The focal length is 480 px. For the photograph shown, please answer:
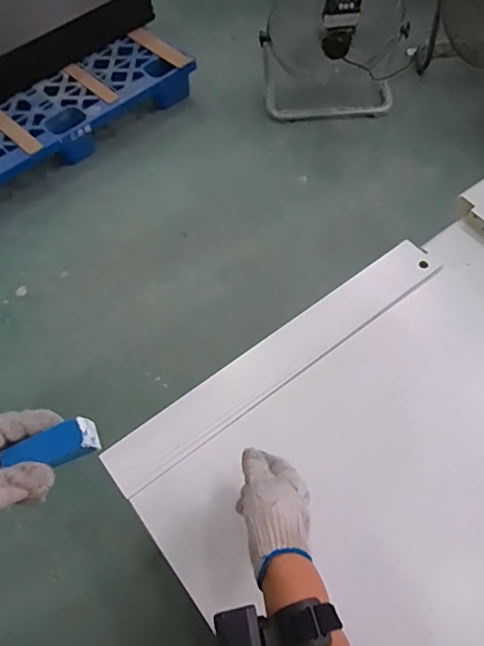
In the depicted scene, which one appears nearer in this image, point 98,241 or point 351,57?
point 98,241

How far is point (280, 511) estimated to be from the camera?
1.389 ft

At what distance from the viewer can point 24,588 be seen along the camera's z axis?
119.6cm

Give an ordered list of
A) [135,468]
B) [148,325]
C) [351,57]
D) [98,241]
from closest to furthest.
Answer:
[135,468] → [148,325] → [98,241] → [351,57]

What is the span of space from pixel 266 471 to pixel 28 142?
189.7 cm

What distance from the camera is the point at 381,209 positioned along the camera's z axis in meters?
1.812

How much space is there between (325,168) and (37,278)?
1187 millimetres

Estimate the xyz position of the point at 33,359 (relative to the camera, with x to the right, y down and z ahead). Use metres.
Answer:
(-0.690, 0.123, 1.627)

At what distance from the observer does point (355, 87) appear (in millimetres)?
2237

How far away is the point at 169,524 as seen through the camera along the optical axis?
1.874ft

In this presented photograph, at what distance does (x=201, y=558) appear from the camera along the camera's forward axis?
0.550 m

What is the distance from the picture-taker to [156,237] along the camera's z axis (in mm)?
1841

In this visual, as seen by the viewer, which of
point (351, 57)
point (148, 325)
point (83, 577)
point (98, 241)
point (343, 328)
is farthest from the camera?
point (351, 57)

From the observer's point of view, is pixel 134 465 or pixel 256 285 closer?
pixel 134 465

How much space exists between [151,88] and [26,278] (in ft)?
3.303

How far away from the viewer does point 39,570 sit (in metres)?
1.215

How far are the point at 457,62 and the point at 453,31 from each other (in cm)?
13.9

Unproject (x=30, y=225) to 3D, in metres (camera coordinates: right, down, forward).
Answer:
(-0.805, -0.368, 1.919)

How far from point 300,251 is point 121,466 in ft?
4.153

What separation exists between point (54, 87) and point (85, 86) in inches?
5.00

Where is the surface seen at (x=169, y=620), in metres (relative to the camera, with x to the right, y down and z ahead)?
(-0.183, 0.753, 1.162)

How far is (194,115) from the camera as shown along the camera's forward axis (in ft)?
7.274

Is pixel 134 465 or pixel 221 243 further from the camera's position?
pixel 221 243
